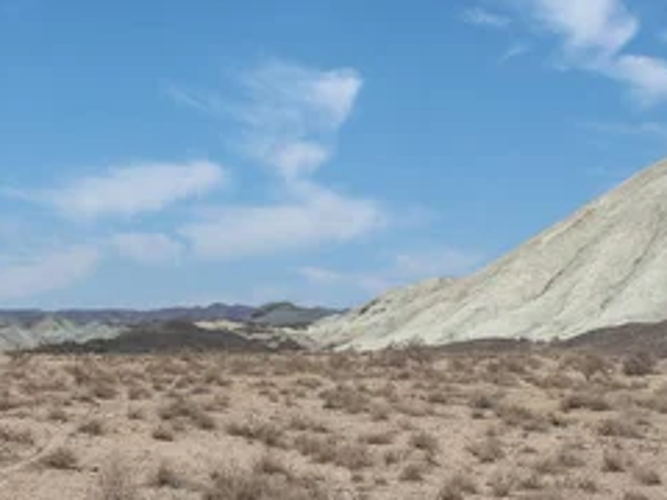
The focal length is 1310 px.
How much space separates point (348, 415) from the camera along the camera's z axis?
87.9ft

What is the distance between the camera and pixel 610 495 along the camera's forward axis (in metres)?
17.1

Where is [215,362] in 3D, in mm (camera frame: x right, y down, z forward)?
(-4346, 4121, 47973)

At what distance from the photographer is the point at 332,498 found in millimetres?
15074

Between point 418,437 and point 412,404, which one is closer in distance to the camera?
point 418,437

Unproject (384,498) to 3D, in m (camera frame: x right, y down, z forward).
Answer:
(0.63, 3.10, 16.46)

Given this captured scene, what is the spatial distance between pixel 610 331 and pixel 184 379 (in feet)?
110

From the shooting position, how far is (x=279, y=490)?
51.9 feet

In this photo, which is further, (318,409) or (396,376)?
(396,376)

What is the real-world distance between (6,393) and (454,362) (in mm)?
20495

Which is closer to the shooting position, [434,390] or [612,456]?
[612,456]

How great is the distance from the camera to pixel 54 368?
4418cm

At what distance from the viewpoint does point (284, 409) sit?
1077 inches

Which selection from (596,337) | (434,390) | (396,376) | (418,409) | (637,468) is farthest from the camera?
(596,337)

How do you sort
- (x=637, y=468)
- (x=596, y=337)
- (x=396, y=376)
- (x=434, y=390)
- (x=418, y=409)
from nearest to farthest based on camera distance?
(x=637, y=468)
(x=418, y=409)
(x=434, y=390)
(x=396, y=376)
(x=596, y=337)

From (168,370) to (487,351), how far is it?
2408cm

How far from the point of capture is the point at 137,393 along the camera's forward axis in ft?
101

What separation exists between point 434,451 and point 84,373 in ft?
61.8

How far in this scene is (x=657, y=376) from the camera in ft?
129

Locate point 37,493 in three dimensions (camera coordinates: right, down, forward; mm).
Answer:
(-3756, 3081, 16567)

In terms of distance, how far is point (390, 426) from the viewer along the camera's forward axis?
24369 mm

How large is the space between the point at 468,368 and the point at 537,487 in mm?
25920

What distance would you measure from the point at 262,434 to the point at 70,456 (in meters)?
3.96
